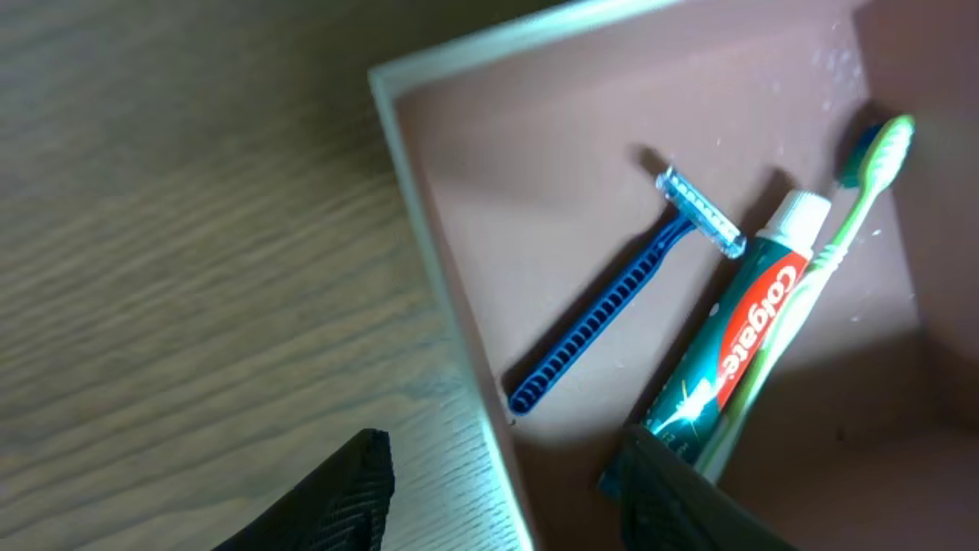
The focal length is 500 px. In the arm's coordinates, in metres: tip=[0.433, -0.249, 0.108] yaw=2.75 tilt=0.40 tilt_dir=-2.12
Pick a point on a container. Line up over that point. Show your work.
Container: at (725, 86)
Going straight down, the gripper lands at: (472, 340)
Error right in the picture ≈ 0.103 m
Error up in the picture ≈ 0.107 m
Picture right, in the arm's axes = (cos(yaw), sin(yaw)) = (cos(2.75), sin(2.75)) = (-0.924, 0.382)
Picture up, in the arm's axes = (-sin(yaw), cos(yaw)) = (-0.382, -0.924)
Move = error right × picture right + error up × picture up = 0.103 × (-0.924, 0.382) + 0.107 × (-0.382, -0.924) = (-0.136, -0.060) m
Goal = tip + move = (0.433, -0.249) + (-0.136, -0.060) = (0.297, -0.309) m
Length of the move = √((-0.136)² + (-0.060)²) = 0.149 m
Lined up before the move (within 0.02 m)? 0.149 ≥ 0.02, so no
